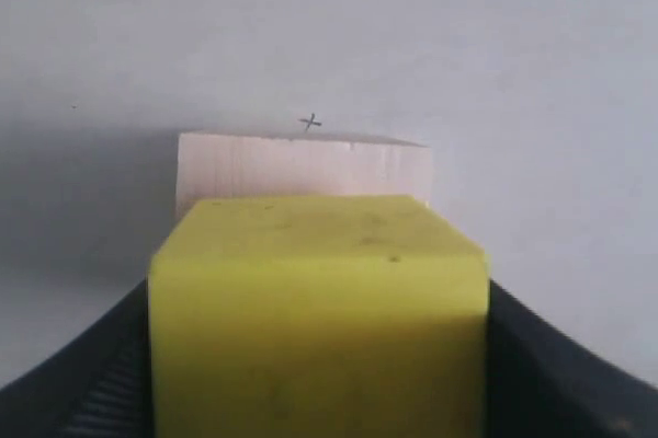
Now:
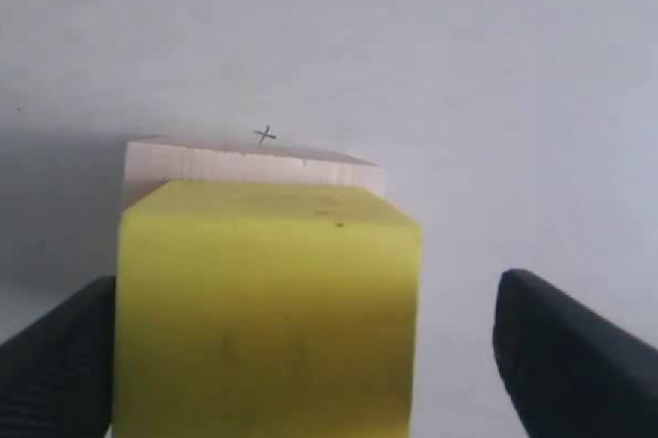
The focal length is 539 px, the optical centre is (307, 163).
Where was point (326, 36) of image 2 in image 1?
[368, 18]
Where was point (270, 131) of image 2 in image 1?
[315, 119]
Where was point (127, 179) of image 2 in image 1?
[180, 171]
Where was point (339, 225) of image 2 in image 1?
moved
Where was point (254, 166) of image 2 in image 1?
[303, 153]
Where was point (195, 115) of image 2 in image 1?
[241, 104]
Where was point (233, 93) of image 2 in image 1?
[277, 80]
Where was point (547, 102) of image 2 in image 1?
[603, 73]
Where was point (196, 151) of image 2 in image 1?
[245, 140]
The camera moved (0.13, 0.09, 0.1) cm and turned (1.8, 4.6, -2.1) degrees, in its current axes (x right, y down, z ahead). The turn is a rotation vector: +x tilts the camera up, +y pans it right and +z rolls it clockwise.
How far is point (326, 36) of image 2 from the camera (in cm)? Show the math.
Match in image 1: (368, 18)
Lens distortion: small
Without the rotation = (368, 18) rotated by (-1.8, -4.6, 2.1) degrees = (329, 38)
Parallax in x = 329 - 326 = 3 px, too small to triangulate
Depth by eye ~ 24.1 cm
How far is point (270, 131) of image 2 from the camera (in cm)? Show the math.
Match in image 1: (315, 119)
Lens distortion: small
Without the rotation = (315, 119) rotated by (-1.8, -4.6, 2.1) degrees = (273, 135)
Parallax in y = 135 - 131 = 4 px, too small to triangulate
Depth by eye ~ 24.2 cm
